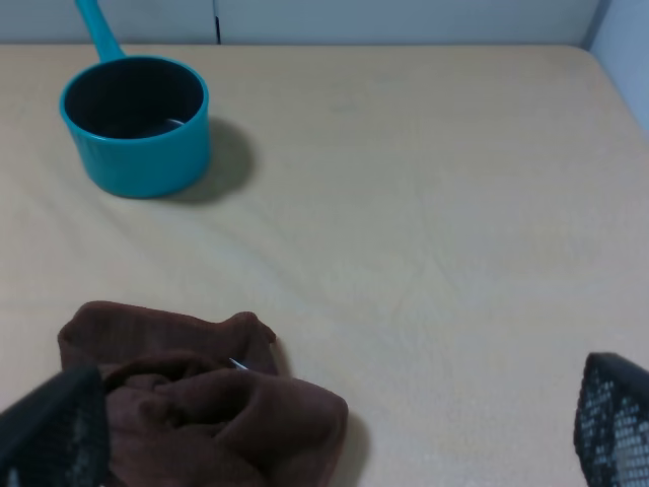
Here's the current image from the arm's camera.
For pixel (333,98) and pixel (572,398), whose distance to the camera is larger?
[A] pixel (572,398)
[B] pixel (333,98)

B

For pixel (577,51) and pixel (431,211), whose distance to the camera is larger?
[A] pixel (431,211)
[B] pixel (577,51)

B

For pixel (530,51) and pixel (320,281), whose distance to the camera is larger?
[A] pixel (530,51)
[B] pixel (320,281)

A

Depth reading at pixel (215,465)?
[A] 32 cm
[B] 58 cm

A

